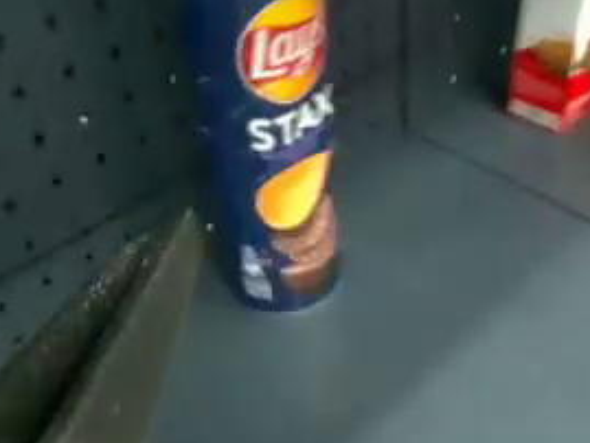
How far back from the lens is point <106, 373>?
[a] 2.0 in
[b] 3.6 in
[b] 3.6 in
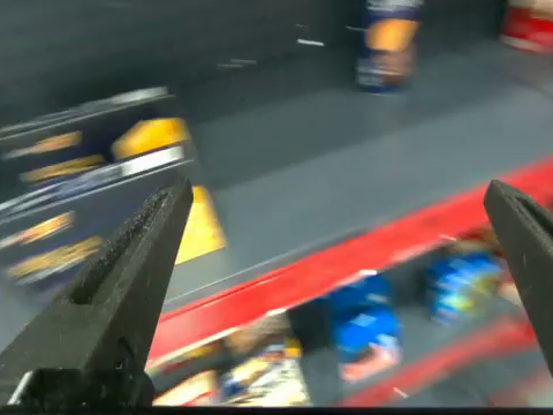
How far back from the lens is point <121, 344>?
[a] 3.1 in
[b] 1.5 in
[a] 3.1 in
